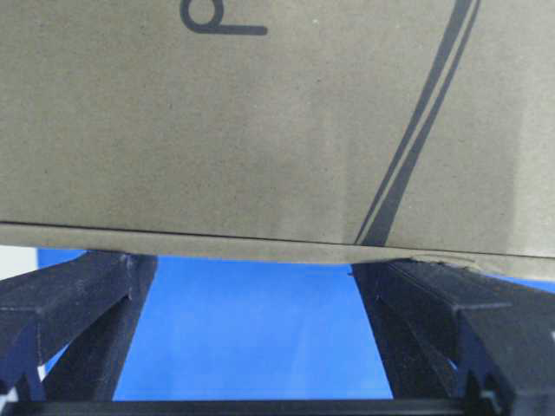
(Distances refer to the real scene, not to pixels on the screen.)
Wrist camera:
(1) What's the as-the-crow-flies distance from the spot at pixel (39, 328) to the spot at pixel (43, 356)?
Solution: 0.5 centimetres.
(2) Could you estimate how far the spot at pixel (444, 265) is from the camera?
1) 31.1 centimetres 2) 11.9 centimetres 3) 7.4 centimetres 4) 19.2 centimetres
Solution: 2)
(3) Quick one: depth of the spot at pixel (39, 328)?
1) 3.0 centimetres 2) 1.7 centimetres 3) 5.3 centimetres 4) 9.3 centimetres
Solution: 4)
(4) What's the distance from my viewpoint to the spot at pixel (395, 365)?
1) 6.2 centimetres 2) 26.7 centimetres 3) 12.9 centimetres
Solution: 3)
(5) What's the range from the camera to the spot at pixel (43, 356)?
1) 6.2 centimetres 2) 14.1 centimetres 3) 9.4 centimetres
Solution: 3)
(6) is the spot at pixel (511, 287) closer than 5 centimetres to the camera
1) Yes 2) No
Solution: 2)
